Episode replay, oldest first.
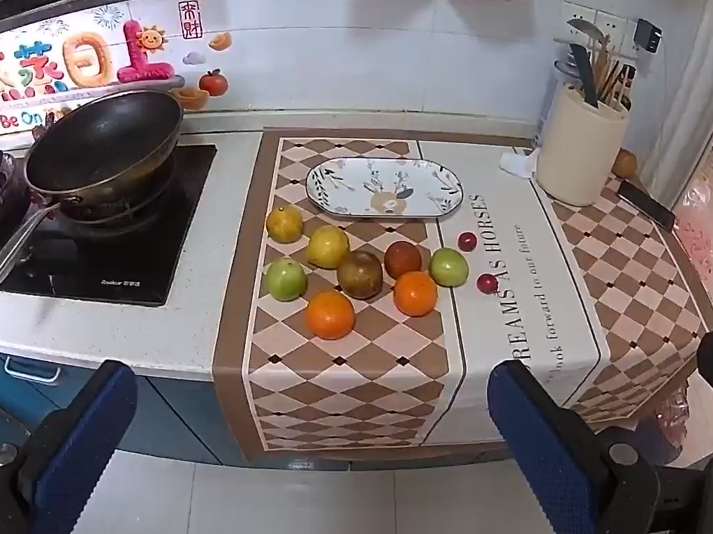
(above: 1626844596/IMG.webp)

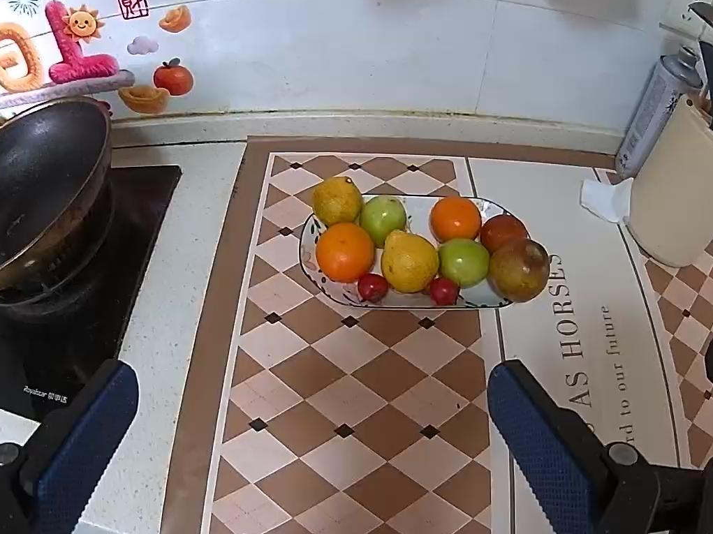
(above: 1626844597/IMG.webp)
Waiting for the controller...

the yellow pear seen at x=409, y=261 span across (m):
0.061
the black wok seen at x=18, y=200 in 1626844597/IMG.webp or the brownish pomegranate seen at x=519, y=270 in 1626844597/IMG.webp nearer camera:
brownish pomegranate
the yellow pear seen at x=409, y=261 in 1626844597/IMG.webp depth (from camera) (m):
0.419
